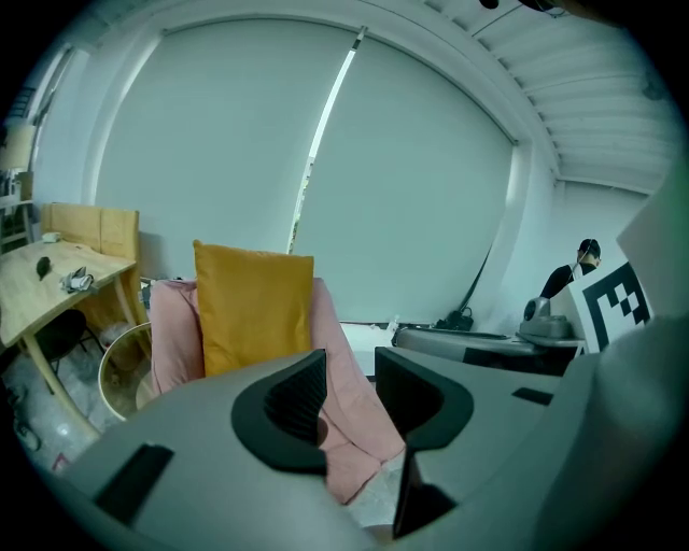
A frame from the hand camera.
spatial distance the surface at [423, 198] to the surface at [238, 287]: 1141 millimetres.
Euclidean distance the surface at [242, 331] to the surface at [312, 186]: 771 millimetres.
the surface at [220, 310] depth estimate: 336 millimetres.
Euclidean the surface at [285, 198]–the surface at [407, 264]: 909 millimetres.
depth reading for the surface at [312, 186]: 812 millimetres.
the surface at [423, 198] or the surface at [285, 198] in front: The surface at [285, 198].
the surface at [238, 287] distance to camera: 376 millimetres.
